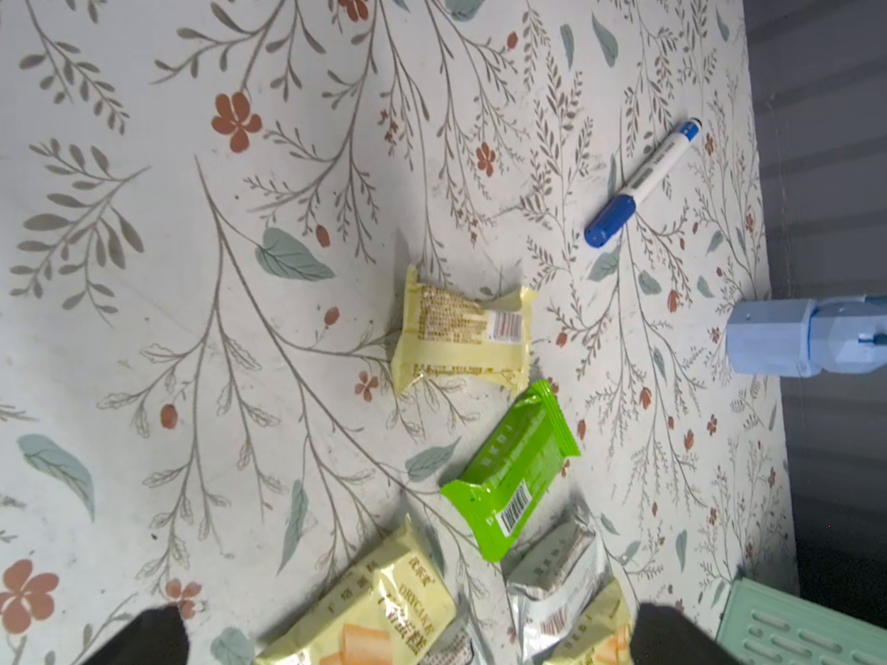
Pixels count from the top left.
**If the robot collected items in top-down order as shown in the photo, which of the white packet near (561, 572) or the pale yellow packet near (461, 336) would be collected earlier?
Options: the pale yellow packet | the white packet**
the pale yellow packet

**After a quarter turn clockwise of the image, which of the pale yellow packet near (461, 336) or the white packet near (561, 572) lies closer to the right edge?
Options: the white packet | the pale yellow packet**
the pale yellow packet

